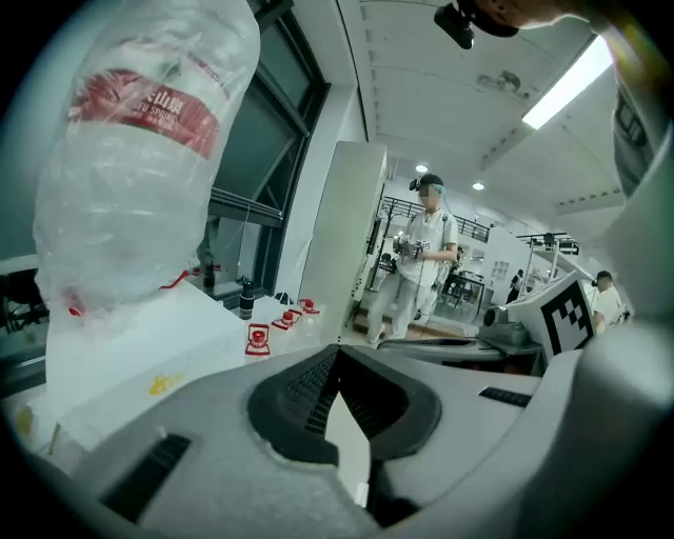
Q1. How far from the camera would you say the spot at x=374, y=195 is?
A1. 109.9 centimetres.

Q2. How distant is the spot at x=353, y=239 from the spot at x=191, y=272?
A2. 137.9 centimetres.

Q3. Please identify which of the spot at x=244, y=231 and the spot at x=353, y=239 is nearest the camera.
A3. The spot at x=353, y=239.

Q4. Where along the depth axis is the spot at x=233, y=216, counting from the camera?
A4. 81.0 centimetres.

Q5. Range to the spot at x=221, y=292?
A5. 106.5 centimetres.

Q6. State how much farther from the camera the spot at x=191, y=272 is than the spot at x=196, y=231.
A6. 87.5 centimetres.

